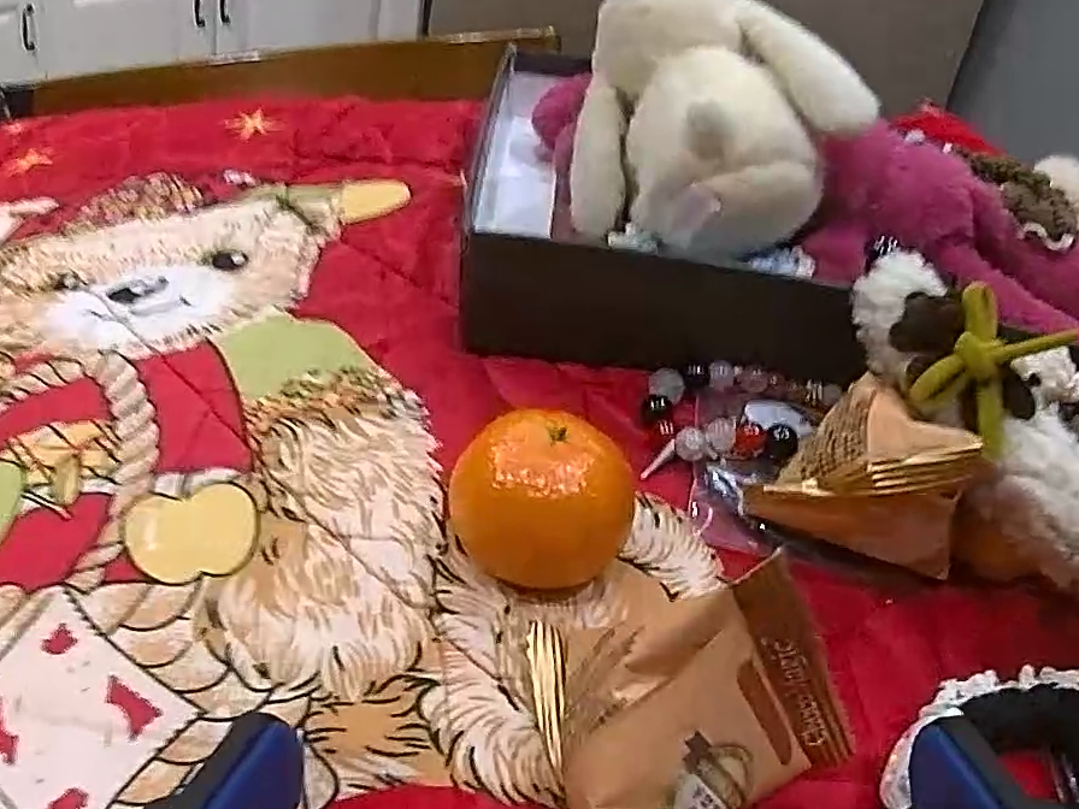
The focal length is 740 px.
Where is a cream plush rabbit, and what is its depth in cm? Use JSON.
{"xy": [715, 125], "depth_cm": 18.6}
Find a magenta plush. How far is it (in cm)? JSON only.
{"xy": [968, 210], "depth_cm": 23.4}
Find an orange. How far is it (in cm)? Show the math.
Location: (543, 499)
Edge pixels: (458, 458), (624, 541)
Span in pixels = √((624 - 458)² + (541 - 458)²) = 186 px
Real span ≈ 3.8 cm
Distance from the camera = focal length × real span / span in pixels = 740 × 3.8 / 186 = 15.1 cm
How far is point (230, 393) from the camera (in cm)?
17.9
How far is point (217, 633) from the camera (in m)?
0.132
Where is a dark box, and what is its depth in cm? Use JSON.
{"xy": [619, 294], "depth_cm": 19.6}
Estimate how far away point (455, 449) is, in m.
0.180
